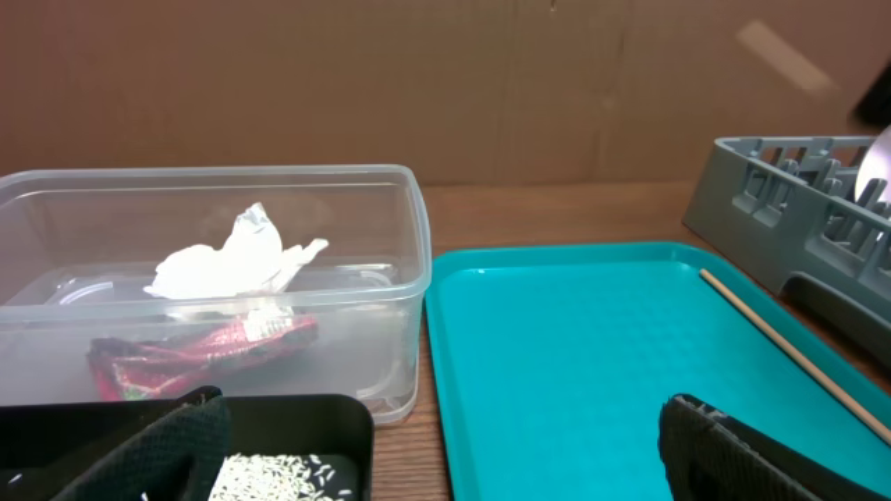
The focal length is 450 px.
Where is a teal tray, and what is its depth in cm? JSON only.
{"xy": [582, 331], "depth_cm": 37.3}
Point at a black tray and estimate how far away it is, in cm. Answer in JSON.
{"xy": [320, 425], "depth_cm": 25.5}
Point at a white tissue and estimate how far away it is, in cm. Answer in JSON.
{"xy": [248, 269], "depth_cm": 34.3}
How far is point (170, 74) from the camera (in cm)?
52.3
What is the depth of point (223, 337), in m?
0.243
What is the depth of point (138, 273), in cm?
40.2
